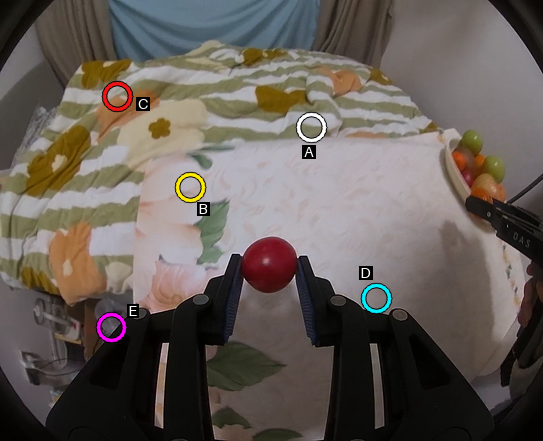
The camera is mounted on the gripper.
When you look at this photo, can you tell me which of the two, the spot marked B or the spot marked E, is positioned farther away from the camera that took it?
spot marked E
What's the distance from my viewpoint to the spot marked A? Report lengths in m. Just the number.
0.481
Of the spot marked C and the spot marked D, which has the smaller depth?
spot marked D
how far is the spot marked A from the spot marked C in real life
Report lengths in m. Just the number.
0.658
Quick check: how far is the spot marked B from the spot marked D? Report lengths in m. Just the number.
0.228
